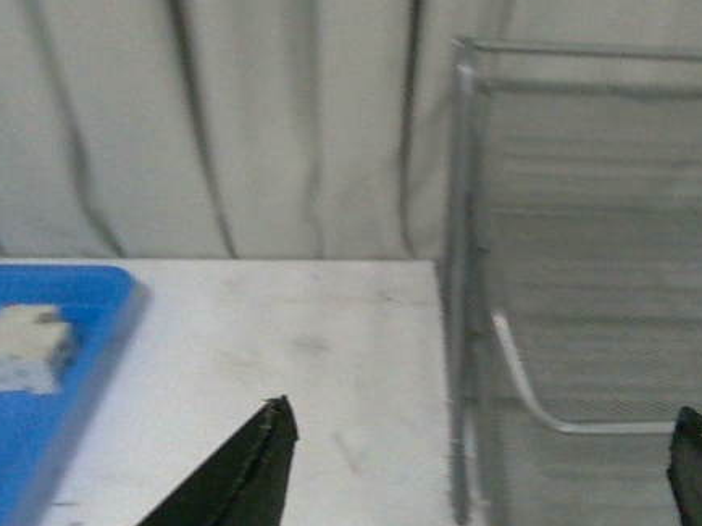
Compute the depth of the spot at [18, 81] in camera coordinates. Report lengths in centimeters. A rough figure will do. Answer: 53
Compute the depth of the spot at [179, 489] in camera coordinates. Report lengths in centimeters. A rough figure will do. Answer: 8
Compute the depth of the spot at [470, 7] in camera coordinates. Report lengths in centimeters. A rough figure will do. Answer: 47
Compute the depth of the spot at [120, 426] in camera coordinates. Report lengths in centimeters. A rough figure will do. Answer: 48
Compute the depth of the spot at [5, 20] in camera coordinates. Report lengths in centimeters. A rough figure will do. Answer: 50
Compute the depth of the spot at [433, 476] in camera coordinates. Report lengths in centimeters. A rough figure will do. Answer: 43
